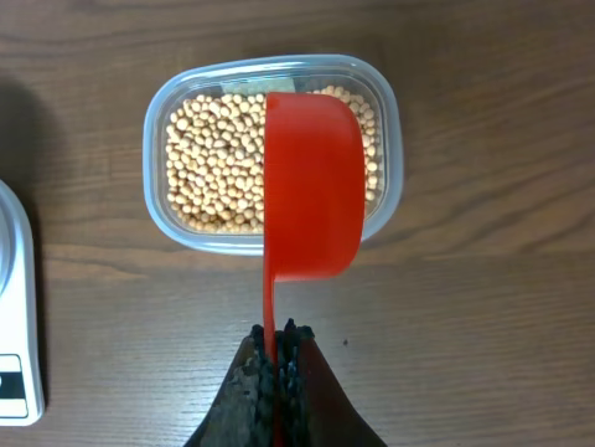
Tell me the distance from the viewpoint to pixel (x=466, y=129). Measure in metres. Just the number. 0.306
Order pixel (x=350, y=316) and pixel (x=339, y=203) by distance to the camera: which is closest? pixel (x=339, y=203)
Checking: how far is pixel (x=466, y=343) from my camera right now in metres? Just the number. 0.300
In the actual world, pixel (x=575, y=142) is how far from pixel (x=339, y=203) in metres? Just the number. 0.279
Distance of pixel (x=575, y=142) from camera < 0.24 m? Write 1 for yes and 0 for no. 0
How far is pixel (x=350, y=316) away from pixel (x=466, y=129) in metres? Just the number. 0.163
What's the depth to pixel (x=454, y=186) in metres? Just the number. 0.305
